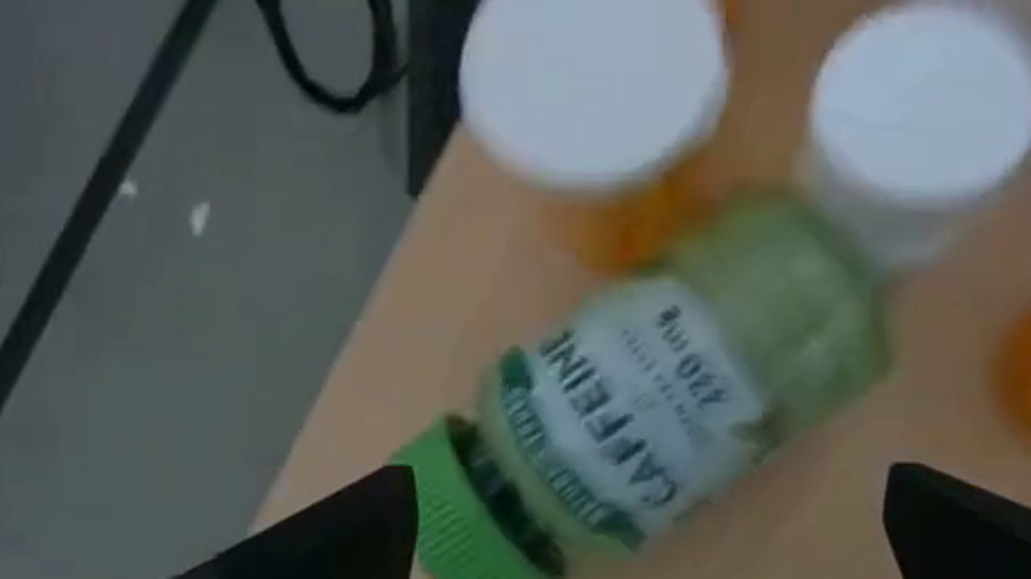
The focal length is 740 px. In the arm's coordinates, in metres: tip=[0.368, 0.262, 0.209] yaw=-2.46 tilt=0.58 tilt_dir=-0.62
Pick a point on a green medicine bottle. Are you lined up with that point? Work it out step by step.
Green medicine bottle: pixel (654, 412)
Going straight down, the gripper lands at: (660, 503)
Gap right in the image ≈ -0.001 m
Gap up in the image ≈ 0.013 m
Image right, in the arm's axes = (cos(yaw), sin(yaw)) = (cos(-2.46), sin(-2.46)) = (-0.777, -0.630)
Image up, in the arm's axes = (-sin(yaw), cos(yaw)) = (0.630, -0.777)
Move = gap right · image right + gap up · image up = -0.001 · (-0.777, -0.630) + 0.013 · (0.630, -0.777) = (0.009, -0.009) m
Target = tip + move = (0.368, 0.262) + (0.009, -0.009) = (0.377, 0.253) m
Length of the move = √(0.009² + (-0.009)²) = 0.013 m
Lined up (within 0.02 m)? 0.013 < 0.02, so yes
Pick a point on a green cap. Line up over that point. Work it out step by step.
Green cap: pixel (469, 534)
Going straight down, the gripper lands at: (660, 503)
Gap right in the image ≈ -0.033 m
Gap up in the image ≈ -0.006 m
Image right, in the arm's axes = (cos(yaw), sin(yaw)) = (cos(-2.46), sin(-2.46)) = (-0.777, -0.630)
Image up, in the arm's axes = (-sin(yaw), cos(yaw)) = (0.630, -0.777)
Move = gap right · image right + gap up · image up = -0.033 · (-0.777, -0.630) + (-0.006) · (0.630, -0.777) = (0.022, 0.025) m
Target = tip + move = (0.368, 0.262) + (0.022, 0.025) = (0.390, 0.287) m
Length of the move = √(0.022² + 0.025²) = 0.033 m
Lined up to begin with (within 0.02 m)? 0.033 ≥ 0.02, so no
